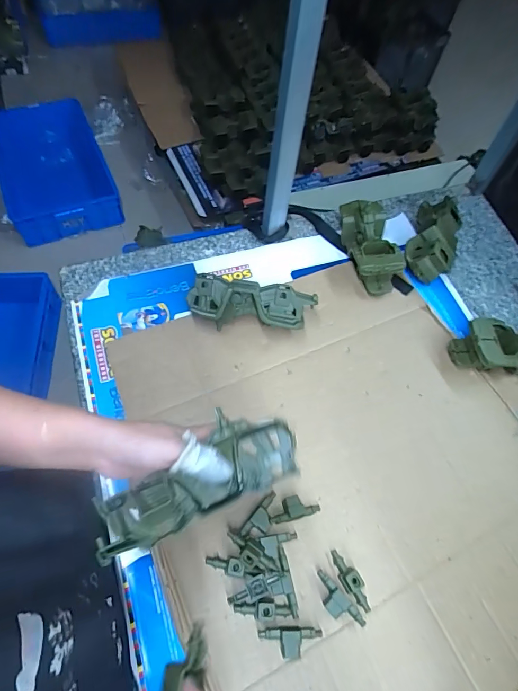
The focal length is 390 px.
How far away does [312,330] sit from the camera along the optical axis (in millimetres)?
625

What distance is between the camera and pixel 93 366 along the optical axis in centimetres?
57.1

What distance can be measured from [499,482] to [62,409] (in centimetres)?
54.5

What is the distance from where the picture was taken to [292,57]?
1.488 feet

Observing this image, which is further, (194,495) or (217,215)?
(217,215)

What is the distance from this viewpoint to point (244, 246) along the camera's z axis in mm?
711

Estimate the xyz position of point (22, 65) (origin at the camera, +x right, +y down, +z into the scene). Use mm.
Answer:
(-1310, -1547, 2172)

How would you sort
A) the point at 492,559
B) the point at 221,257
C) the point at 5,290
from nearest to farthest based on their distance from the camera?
the point at 492,559 → the point at 221,257 → the point at 5,290

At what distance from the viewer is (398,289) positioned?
2.203 feet

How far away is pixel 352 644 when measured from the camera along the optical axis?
0.43m

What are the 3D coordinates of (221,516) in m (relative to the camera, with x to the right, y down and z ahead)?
(-0.046, 0.208, 0.477)

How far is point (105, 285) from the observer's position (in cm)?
65.0

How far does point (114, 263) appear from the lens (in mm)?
668

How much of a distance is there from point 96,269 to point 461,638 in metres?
0.71

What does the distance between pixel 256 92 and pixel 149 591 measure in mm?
1705

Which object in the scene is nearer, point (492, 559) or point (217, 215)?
point (492, 559)

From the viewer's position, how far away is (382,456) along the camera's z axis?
0.54m

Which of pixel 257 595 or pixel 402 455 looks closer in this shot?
pixel 257 595

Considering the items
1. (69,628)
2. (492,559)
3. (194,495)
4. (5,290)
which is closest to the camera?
(69,628)

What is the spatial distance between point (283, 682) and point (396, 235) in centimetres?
71.0

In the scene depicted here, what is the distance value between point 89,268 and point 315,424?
0.45 meters

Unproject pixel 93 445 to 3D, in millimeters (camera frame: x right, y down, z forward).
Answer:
(-133, 80, 314)
